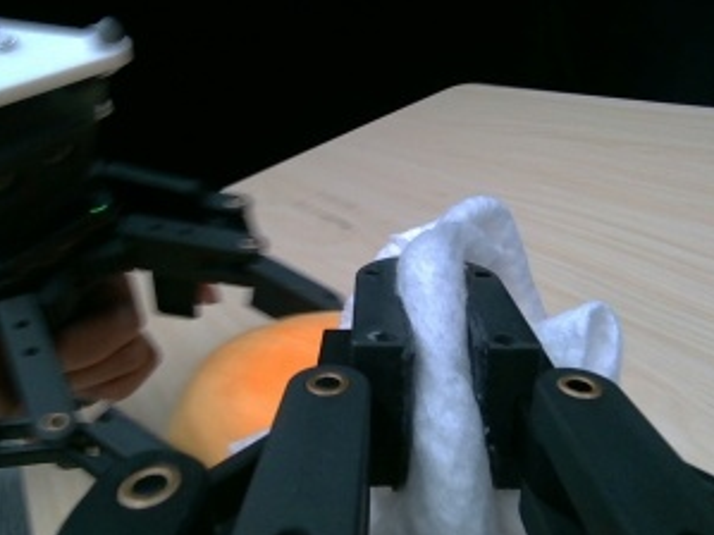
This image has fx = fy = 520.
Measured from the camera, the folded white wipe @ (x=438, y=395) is 3.1 inches away.
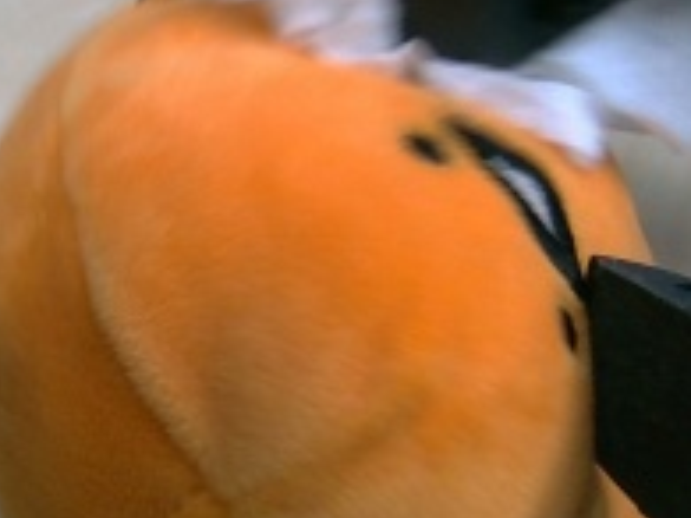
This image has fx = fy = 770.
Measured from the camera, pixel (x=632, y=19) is 5.2 inches away.
